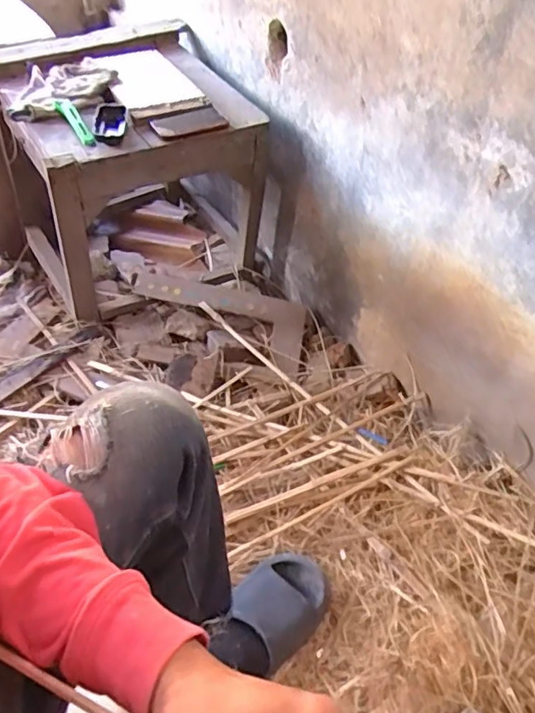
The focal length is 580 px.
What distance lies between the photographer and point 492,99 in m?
0.742

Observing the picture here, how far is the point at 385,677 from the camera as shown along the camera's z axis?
2.663ft

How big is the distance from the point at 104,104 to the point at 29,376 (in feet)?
1.744

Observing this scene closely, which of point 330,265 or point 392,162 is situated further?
point 330,265

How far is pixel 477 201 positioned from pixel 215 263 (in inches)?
28.76

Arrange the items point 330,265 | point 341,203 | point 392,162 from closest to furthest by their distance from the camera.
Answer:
point 392,162 < point 341,203 < point 330,265

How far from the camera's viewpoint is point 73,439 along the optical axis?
1.478 feet

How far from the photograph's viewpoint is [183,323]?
1218 mm

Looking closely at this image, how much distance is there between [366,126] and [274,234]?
0.434 meters

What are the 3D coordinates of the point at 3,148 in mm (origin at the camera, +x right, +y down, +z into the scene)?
(-536, -422, 1141)

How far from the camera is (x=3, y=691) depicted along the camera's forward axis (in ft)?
1.387

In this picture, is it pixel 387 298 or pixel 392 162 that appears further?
pixel 387 298

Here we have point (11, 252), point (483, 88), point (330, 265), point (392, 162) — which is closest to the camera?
point (483, 88)

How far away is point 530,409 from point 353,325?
15.73 inches

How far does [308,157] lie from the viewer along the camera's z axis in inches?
43.42

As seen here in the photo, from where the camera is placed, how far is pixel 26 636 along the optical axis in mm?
357

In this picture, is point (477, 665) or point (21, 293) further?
point (21, 293)

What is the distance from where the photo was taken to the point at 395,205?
96.7cm

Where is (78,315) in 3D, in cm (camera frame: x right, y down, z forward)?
(-40.3, -8.8, 122.0)

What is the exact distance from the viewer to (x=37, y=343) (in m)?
1.174

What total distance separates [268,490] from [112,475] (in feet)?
1.909

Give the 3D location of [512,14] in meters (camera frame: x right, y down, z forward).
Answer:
(0.289, -0.404, 0.673)

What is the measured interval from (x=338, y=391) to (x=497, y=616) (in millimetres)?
450
